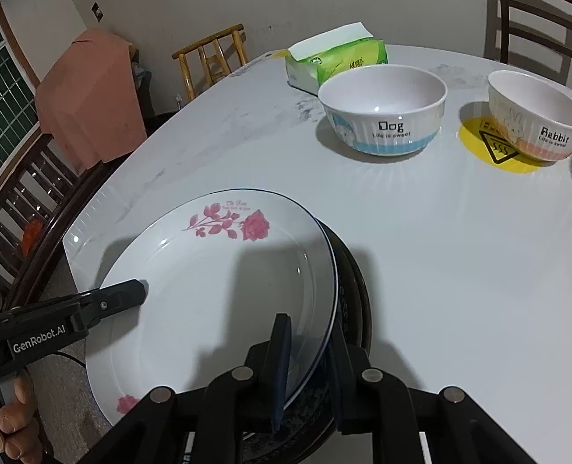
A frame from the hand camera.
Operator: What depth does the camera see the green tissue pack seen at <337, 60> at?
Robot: 30.7 cm
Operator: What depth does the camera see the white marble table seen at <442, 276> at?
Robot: 14.8 cm
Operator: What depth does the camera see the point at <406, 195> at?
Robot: 19.5 cm
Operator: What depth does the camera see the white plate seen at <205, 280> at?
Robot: 17.3 cm
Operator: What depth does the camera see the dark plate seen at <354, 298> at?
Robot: 13.5 cm
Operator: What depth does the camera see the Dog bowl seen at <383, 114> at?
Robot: 16.9 cm
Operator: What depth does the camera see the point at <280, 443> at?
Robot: 10.0 cm
